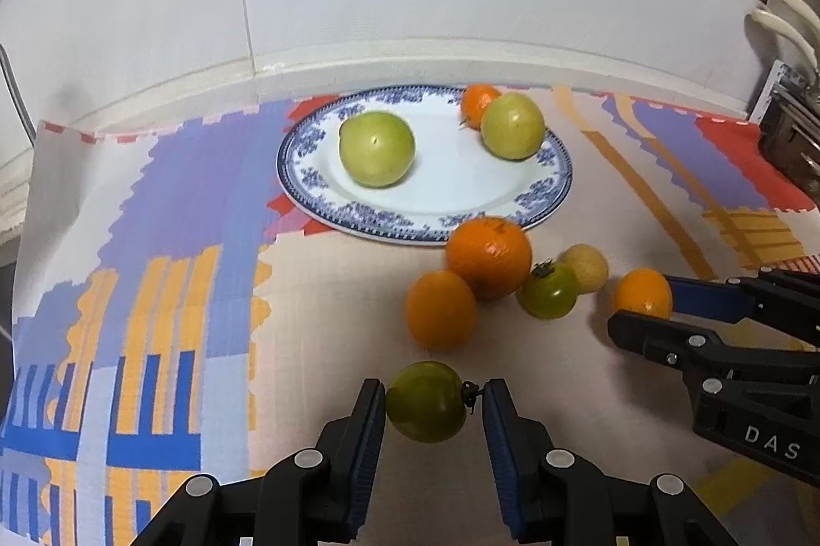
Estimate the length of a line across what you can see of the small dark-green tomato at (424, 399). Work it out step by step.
Real size ≈ 2.8 cm
Opposite edges: (419, 361), (431, 443)
Apparent size = √((431 - 419)² + (443 - 361)²) = 83 px
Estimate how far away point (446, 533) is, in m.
0.123
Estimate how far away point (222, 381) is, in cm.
15.5
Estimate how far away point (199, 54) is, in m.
0.253
